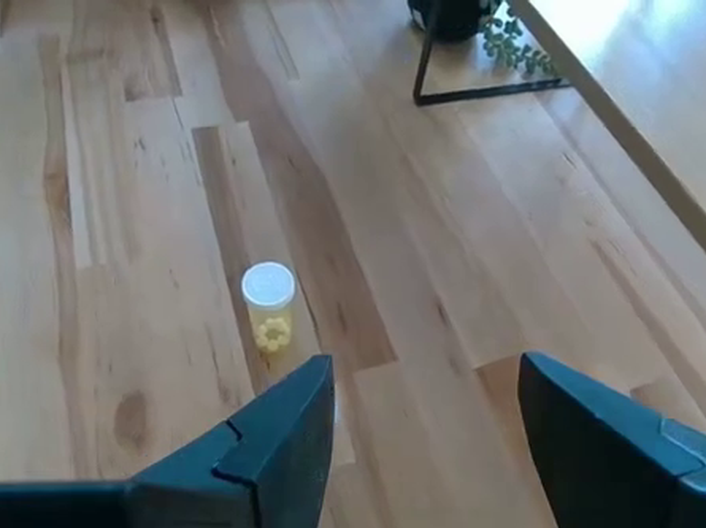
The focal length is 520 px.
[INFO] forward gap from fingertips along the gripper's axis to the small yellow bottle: 154 mm
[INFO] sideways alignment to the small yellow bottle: Left: 72 mm
